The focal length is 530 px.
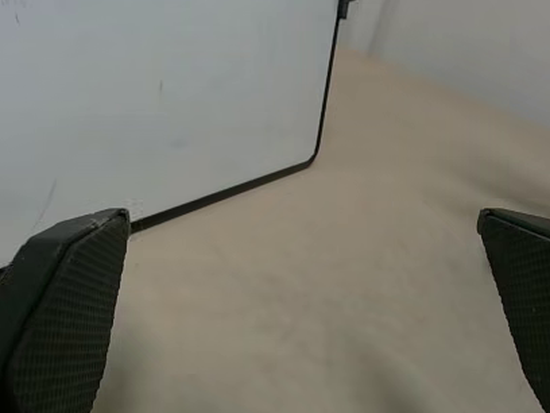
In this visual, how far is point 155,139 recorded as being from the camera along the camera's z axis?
0.547 feet

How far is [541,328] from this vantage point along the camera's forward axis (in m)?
0.09

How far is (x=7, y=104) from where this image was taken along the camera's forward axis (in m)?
0.12

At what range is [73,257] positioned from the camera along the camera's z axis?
2.88 inches

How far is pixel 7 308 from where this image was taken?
6.3 cm

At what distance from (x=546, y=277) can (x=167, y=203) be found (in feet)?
0.42

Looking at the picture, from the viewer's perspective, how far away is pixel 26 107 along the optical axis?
0.12 metres

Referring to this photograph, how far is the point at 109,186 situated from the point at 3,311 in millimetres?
98

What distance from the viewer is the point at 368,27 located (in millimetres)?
685

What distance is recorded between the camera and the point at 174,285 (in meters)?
0.17

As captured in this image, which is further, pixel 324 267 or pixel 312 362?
pixel 324 267

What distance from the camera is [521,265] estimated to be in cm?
9.1

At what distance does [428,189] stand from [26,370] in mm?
257

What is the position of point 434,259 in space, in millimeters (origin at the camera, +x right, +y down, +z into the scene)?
(66, 22, 226)

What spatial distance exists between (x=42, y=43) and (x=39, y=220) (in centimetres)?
4.7

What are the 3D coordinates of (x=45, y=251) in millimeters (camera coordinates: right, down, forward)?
(-32, 6, 74)

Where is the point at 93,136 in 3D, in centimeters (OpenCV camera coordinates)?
(-5.1, -1.9, 14.6)

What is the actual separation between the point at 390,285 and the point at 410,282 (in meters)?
0.01

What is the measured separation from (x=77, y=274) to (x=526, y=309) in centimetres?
7.1

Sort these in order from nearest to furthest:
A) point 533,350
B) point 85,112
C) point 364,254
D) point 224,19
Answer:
point 533,350, point 85,112, point 224,19, point 364,254

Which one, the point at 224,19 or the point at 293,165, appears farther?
the point at 293,165

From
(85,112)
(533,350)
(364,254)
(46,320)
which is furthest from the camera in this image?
(364,254)

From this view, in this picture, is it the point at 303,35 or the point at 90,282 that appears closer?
the point at 90,282
